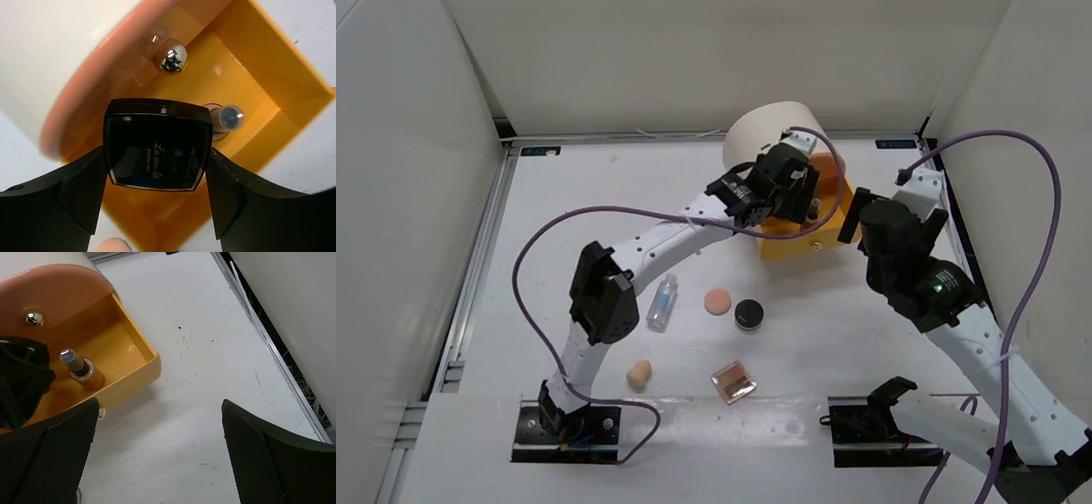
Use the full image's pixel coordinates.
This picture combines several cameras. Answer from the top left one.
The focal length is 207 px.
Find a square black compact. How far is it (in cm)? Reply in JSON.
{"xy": [157, 149], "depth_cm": 13.0}
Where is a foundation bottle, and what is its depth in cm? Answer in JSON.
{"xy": [223, 119], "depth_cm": 14.9}
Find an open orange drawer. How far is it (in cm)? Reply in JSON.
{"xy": [273, 79], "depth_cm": 22.6}
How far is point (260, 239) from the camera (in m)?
0.07
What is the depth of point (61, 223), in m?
0.08
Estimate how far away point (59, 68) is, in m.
0.09
